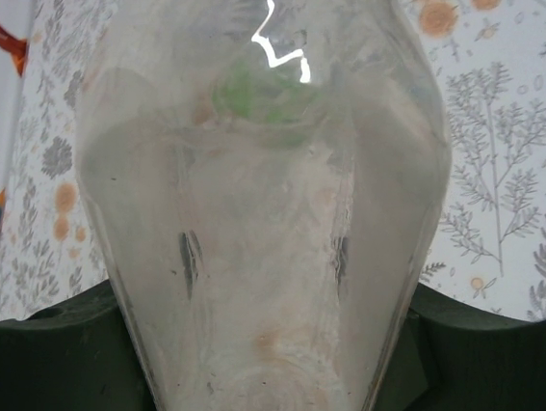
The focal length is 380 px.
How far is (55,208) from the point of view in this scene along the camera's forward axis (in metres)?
0.501

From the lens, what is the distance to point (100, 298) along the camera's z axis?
0.276ft

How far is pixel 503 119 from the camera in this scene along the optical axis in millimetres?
302

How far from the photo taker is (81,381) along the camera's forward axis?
63mm

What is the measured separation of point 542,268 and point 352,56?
9.06 inches

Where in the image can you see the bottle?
(266,205)

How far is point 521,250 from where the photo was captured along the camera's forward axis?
29.2 cm

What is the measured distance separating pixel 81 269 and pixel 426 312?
48.6 centimetres

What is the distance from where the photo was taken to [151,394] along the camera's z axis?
0.306 ft

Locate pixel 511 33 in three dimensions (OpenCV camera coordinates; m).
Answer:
(0.192, -0.139, 0.303)

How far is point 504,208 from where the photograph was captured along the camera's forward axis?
11.74 inches

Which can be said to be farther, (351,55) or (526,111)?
(351,55)

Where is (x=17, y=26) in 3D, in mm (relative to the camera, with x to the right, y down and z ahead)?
(-406, -284, 573)

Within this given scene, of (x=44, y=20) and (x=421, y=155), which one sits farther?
(x=44, y=20)

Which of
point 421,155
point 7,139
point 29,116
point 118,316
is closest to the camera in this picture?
point 118,316

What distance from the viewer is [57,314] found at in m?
0.073

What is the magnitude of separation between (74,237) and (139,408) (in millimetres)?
455

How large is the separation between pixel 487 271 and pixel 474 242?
0.078 feet
